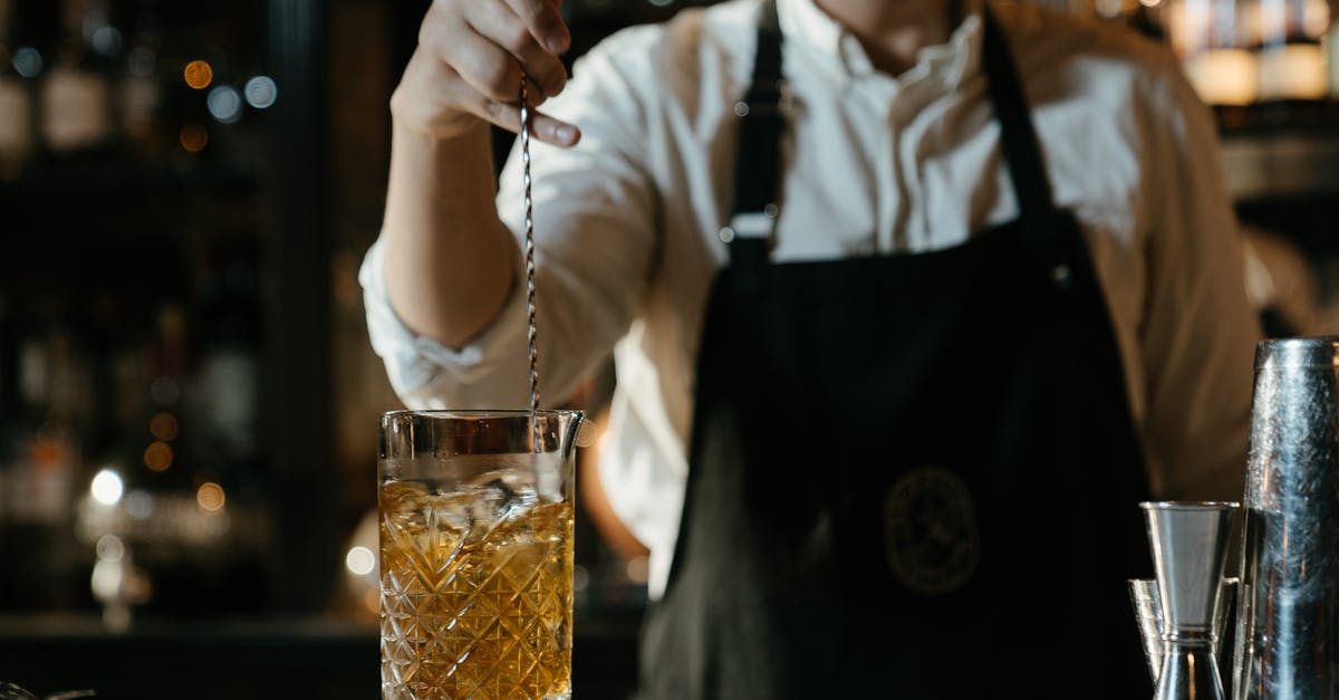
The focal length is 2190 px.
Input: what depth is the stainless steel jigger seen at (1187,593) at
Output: About 100.8 cm.
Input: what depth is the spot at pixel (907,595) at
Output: About 162.4 cm.
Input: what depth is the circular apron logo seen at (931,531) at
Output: About 164.7 cm.
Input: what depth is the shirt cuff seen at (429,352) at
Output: About 143.8 cm.
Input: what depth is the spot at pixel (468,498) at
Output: About 107.9 cm.
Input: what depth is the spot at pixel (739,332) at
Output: About 167.6 cm.
